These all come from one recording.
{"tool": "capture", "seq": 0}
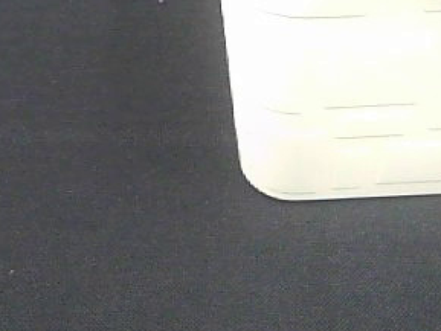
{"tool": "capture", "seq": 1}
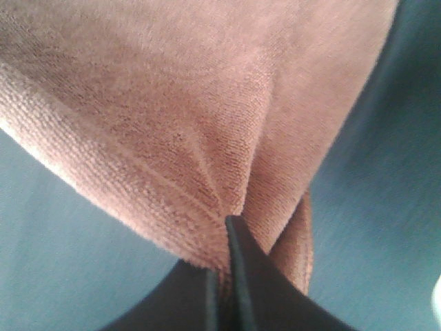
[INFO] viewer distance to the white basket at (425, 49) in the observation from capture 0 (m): 0.349
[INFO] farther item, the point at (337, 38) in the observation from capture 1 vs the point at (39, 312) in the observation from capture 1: point at (39, 312) in the observation from capture 1
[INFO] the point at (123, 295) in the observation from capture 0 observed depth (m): 0.409
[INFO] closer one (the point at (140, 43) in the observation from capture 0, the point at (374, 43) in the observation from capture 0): point at (374, 43) in the observation from capture 0
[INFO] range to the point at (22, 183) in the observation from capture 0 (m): 0.462
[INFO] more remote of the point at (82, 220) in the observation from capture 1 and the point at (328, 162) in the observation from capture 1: point at (82, 220) in the observation from capture 1
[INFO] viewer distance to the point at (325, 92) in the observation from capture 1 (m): 0.236
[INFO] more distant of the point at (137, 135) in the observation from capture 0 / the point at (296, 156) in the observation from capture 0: point at (137, 135) in the observation from capture 0
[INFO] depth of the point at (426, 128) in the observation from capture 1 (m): 0.239
